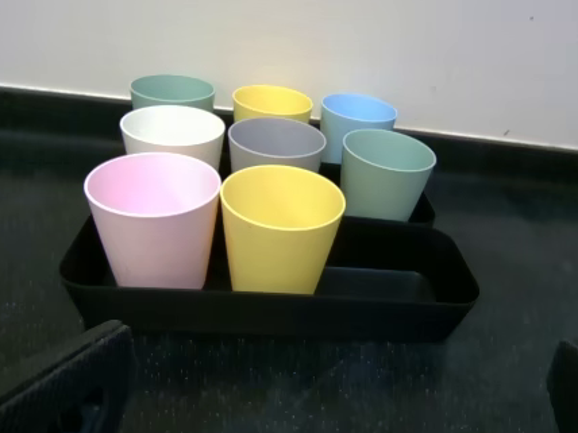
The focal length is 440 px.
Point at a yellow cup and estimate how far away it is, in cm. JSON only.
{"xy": [284, 203], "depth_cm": 29.6}
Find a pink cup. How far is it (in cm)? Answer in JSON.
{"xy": [153, 189], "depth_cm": 28.2}
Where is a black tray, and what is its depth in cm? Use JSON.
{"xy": [399, 286], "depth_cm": 33.4}
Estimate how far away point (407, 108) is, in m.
0.470
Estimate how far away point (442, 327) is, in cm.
28.0
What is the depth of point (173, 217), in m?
0.236
